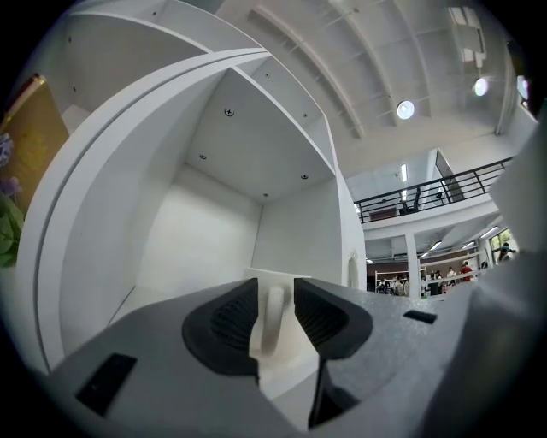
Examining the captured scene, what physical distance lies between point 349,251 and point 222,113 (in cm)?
101.1

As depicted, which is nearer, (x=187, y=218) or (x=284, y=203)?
(x=187, y=218)

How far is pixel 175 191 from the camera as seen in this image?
236mm

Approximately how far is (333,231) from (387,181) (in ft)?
19.31

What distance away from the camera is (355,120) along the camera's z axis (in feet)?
11.03

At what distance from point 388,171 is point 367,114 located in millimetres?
2205

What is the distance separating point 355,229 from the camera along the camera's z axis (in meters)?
1.29

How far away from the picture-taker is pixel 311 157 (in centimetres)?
21.4

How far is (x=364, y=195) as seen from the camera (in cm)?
473.3

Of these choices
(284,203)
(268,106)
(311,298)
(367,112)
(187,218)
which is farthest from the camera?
(367,112)

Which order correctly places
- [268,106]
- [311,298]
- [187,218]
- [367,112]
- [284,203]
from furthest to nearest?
[367,112] > [284,203] > [187,218] > [268,106] > [311,298]

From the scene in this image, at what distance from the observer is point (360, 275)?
1080mm

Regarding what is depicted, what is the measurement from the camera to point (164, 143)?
0.314 ft

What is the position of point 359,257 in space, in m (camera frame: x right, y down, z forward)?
(0.942, 0.439, 1.261)

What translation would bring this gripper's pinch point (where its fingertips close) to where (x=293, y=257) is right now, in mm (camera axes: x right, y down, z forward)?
(29, 24, 138)

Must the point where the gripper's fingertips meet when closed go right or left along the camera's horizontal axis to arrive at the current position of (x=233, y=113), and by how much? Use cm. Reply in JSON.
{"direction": "left", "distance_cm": 6.8}

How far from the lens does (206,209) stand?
282 mm

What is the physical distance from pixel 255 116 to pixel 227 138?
0.214ft

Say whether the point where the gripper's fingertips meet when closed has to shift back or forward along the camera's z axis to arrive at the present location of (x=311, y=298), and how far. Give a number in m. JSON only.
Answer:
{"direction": "back", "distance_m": 0.025}

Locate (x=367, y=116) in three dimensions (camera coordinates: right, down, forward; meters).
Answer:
(3.099, -3.384, 3.081)

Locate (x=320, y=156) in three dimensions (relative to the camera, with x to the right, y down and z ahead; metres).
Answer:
(0.080, -0.108, 0.210)

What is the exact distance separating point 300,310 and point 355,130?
560.0 centimetres

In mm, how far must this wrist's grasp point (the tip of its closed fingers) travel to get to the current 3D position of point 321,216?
161

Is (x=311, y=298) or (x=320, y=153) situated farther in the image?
(x=320, y=153)

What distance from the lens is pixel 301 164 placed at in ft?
0.77

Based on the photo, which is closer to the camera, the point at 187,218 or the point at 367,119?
the point at 187,218

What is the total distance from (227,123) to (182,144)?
0.251 ft
